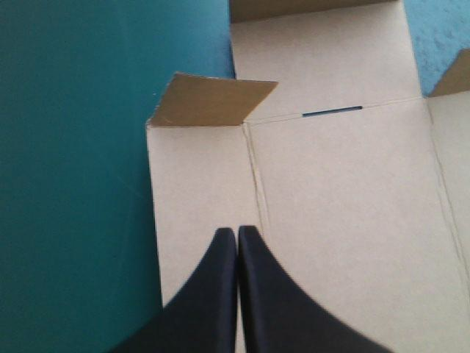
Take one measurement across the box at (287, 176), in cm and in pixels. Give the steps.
Real size ≈ 27.3 cm
Endpoints: (151, 176), (443, 176)
Size in the image = 443 − 151 = 292 px
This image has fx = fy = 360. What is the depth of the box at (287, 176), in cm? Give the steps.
Distance = focal length × real size ÷ size in the image = 360 × 27.3 ÷ 292 = 33.7 cm
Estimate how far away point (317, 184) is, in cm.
35.3
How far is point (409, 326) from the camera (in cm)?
32.9
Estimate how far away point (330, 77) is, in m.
0.369
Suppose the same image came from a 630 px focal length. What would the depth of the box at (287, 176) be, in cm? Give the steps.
Distance = focal length × real size ÷ size in the image = 630 × 27.3 ÷ 292 = 58.9 cm
